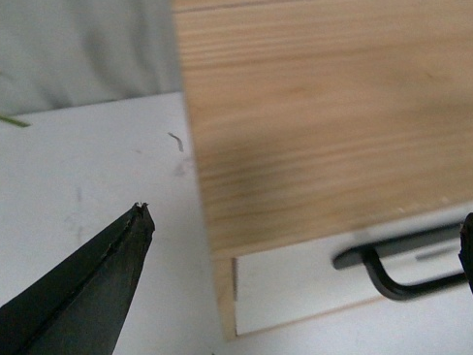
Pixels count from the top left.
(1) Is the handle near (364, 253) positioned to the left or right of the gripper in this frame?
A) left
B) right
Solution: B
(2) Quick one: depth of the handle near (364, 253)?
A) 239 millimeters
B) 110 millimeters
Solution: A
